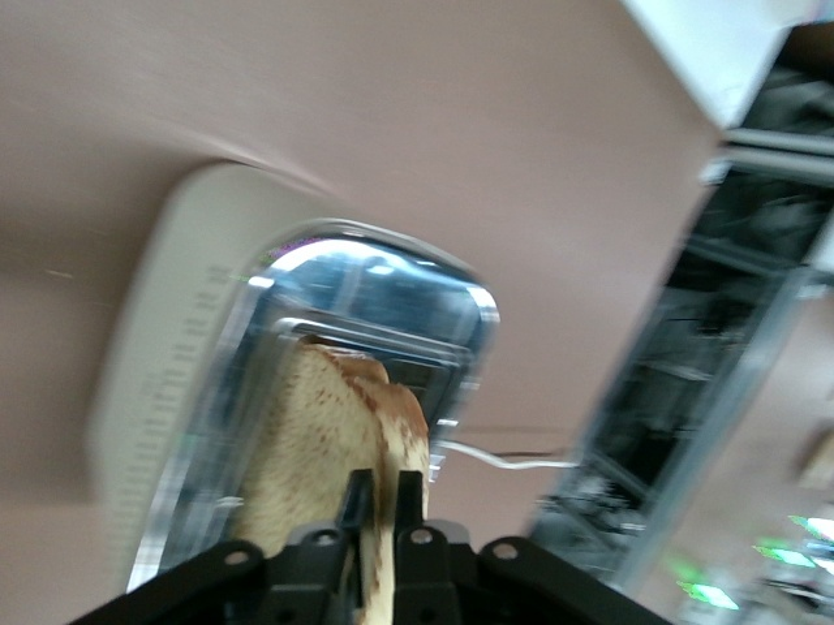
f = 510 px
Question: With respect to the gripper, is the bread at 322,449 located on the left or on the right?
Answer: That's left.

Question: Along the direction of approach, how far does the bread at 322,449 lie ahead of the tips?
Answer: 19 mm in the pointing direction.

